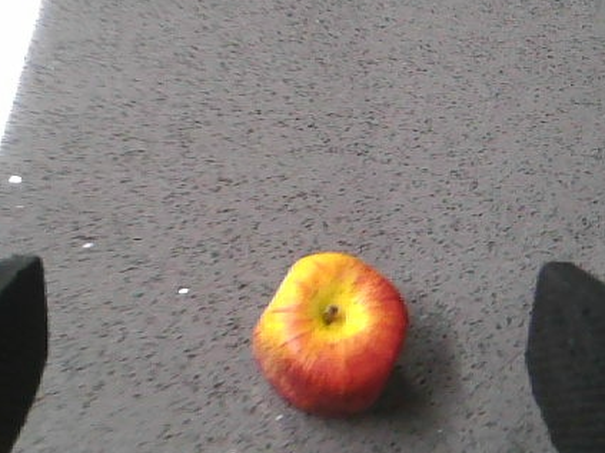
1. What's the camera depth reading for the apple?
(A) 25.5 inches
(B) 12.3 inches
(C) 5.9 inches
B
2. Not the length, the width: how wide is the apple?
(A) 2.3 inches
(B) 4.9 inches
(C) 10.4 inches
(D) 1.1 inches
A
